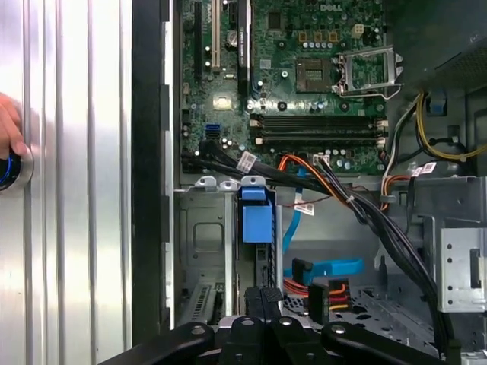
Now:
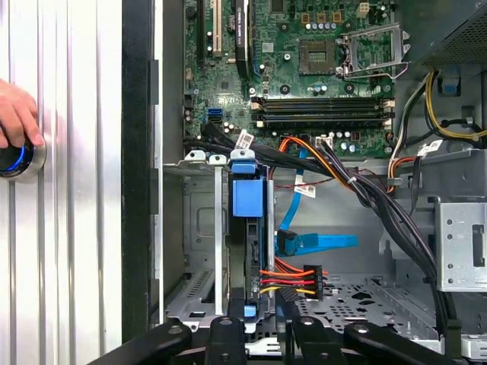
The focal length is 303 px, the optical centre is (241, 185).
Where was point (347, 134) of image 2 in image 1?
[342, 151]
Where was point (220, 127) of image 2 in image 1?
[218, 143]
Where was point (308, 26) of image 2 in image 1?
[305, 44]
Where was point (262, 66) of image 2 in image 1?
[260, 83]
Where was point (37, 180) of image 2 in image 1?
[24, 194]
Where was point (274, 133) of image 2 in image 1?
[272, 150]
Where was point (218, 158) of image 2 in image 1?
[228, 184]
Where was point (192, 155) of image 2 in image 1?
[203, 181]
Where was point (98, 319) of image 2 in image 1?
[90, 338]
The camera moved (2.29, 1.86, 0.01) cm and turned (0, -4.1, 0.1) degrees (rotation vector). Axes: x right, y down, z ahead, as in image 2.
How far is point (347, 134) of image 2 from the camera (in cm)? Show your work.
Match in image 1: (342, 151)
Lens distortion: small
Without the rotation = (342, 151) rotated by (0, 4.1, -0.1) degrees = (367, 150)
Disparity in x = 367 - 347 = 20 px
Pixels from centre = 367 - 241 = 126 px
Depth = (focal length * move right - pixels from centre * move ahead) / disparity = (303 * 2.29 - 126 * 0.01) / 20 = (693.87 - 1.26) / 20 = 692.61 / 20 = 34.6 cm
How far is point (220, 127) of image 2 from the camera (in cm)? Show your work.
Match in image 1: (218, 143)
Lens distortion: small
Without the rotation = (218, 143) rotated by (0, 4.1, -0.1) degrees = (240, 143)
Disparity in x = 240 - 220 = 20 px
Pixels from centre = 240 - 241 = -1 px
Depth = (focal length * move right - pixels from centre * move ahead) / disparity = (303 * 2.29 - (-1) * 0.01) / 20 = (693.87 - (-0.01)) / 20 = 693.88 / 20 = 34.7 cm
